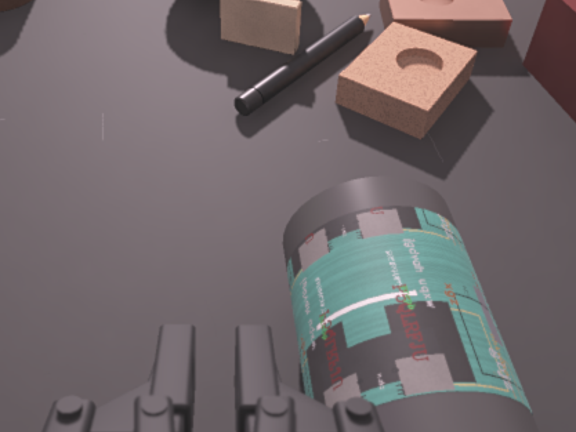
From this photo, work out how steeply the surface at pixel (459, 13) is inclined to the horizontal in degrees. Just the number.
2
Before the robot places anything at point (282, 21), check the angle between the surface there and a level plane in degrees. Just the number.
90
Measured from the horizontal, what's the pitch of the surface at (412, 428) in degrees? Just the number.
20
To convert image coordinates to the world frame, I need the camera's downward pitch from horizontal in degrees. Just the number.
49
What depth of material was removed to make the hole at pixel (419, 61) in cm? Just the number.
0.6
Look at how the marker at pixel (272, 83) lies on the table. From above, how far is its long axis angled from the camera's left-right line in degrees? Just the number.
51
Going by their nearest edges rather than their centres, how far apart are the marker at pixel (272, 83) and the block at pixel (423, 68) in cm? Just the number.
2.0
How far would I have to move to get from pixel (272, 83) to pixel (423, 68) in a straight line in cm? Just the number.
8.9
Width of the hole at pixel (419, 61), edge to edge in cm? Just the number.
2.7
